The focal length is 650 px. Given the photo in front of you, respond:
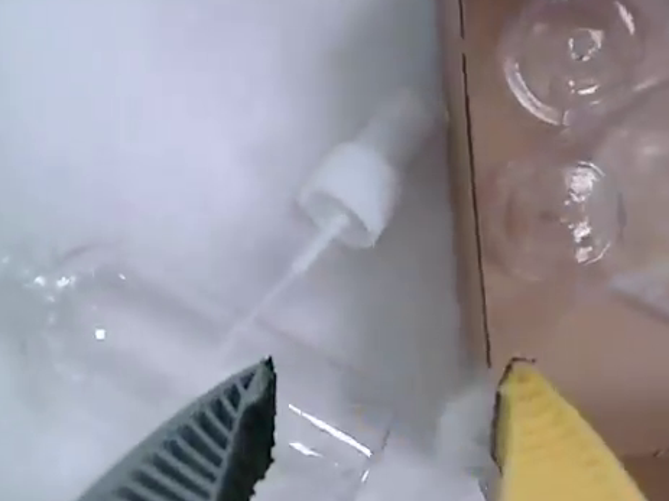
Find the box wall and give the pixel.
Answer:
[467,195]

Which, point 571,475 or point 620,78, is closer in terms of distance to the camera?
point 571,475

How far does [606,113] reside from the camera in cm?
19.0

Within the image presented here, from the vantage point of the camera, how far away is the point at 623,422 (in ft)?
0.63

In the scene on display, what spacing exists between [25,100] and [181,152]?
50mm

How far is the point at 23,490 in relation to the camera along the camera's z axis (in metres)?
0.20

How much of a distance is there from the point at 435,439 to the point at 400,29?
123 mm

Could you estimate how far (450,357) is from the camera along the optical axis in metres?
0.20

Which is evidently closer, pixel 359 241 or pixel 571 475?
pixel 571 475

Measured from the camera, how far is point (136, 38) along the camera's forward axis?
0.20m

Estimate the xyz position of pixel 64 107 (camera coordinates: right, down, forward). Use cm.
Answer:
(-8.2, -4.3, 20.1)

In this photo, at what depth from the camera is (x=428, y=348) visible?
7.73 inches

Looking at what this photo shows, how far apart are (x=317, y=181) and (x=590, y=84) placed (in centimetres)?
8.3

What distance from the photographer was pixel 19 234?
0.20 meters

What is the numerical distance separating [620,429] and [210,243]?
0.13 m

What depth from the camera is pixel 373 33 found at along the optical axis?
0.648ft

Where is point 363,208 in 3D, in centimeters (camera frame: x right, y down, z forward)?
(0.9, -1.3, 19.6)
